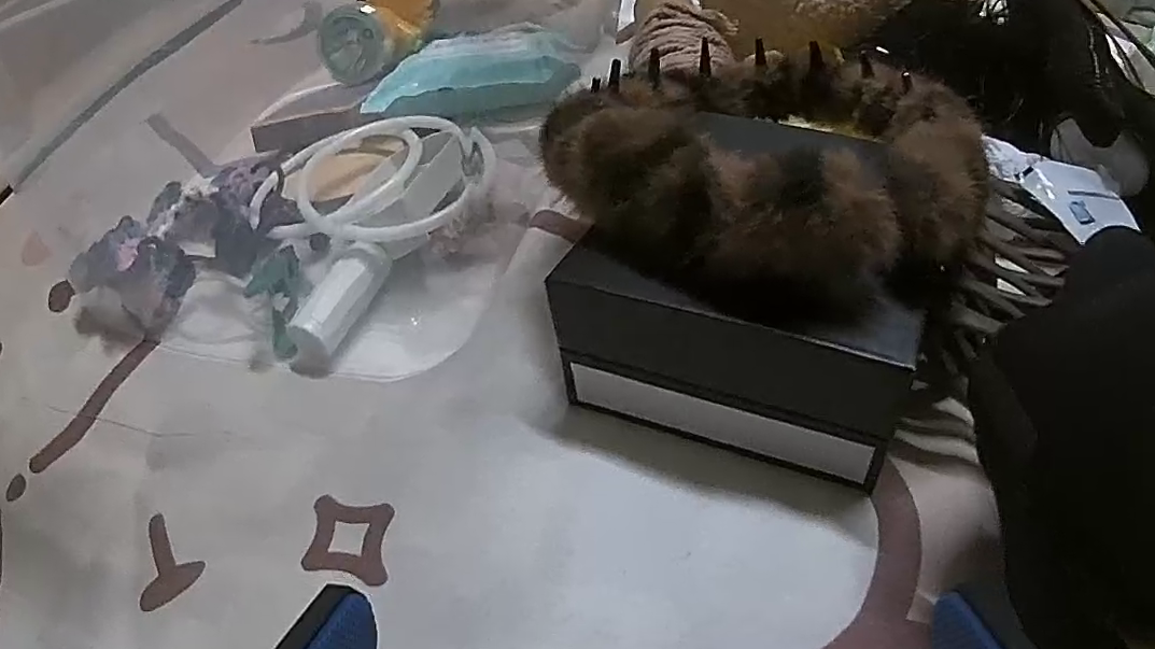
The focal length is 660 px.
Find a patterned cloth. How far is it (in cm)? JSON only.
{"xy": [495, 614], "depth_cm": 15.0}
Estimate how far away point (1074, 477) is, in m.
0.117
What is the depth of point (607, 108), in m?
0.174
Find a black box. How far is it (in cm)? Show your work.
Location: (732, 363)
Endpoints: (547, 291), (907, 399)
Size in pixels = √((907 - 547)² + (399 - 291)²) = 376 px
True size ≈ 9.6 cm
Depth = focal length × true size / size in pixels = 660 × 9.6 / 376 = 16.9 cm
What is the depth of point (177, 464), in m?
0.177
